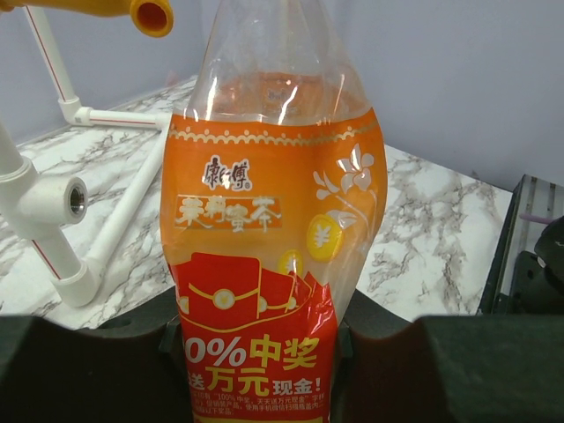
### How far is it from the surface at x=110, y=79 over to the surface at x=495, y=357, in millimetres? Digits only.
785

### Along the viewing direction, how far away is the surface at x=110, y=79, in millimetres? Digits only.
670

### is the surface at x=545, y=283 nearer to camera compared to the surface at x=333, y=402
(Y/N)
N.

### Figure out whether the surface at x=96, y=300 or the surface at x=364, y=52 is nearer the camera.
surface at x=96, y=300

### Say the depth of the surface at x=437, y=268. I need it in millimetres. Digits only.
443

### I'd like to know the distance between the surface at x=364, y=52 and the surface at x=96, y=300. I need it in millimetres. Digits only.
592

